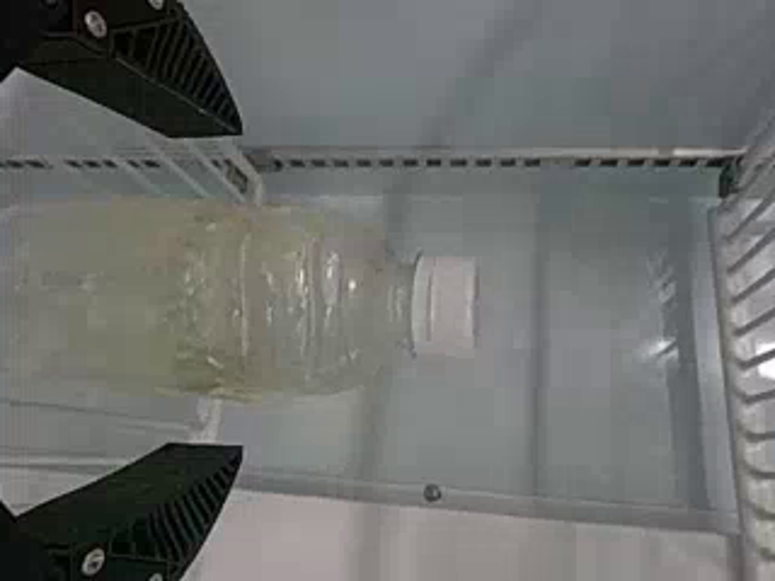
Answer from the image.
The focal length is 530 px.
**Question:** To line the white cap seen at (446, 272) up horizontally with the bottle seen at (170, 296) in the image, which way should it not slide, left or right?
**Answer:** right

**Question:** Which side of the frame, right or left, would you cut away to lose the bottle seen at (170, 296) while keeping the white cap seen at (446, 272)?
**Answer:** left

